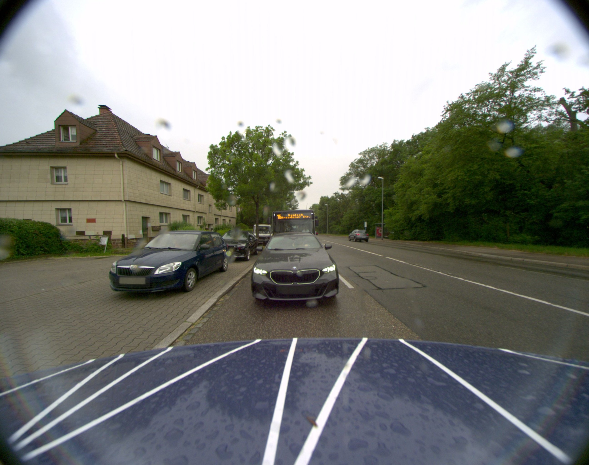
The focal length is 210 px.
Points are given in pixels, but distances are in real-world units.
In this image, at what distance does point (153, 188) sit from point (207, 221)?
10.9 meters

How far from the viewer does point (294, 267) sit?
4.40 metres

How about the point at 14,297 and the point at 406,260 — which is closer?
the point at 14,297

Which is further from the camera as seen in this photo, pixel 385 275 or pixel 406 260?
pixel 406 260

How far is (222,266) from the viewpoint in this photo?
7.14m

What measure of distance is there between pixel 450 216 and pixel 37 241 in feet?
111

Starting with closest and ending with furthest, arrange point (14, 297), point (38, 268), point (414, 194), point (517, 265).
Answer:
point (14, 297) < point (38, 268) < point (517, 265) < point (414, 194)

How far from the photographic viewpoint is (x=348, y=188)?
49.9 metres

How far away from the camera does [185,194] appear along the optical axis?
70.2ft

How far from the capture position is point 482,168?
14.5m

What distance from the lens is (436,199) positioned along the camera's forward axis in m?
20.8

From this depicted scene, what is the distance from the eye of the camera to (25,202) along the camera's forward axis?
13.3 m

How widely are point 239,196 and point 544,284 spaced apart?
45.5 ft

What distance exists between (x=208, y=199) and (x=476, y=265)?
89.2 feet

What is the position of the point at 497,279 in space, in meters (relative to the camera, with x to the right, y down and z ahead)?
(6.53, 1.45, 6.70)

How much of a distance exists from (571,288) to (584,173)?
34.7 feet

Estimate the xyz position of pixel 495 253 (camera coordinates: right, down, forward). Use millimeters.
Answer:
(13746, 1292, 14223)

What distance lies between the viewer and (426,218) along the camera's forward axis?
75.0ft

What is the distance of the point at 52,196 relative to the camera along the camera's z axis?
1318 cm

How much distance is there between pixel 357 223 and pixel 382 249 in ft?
123

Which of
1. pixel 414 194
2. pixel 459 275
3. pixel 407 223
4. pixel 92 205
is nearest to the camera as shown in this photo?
pixel 459 275

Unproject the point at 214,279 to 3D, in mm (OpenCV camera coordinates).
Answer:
(-2731, 1490, 6944)

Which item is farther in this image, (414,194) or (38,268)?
(414,194)
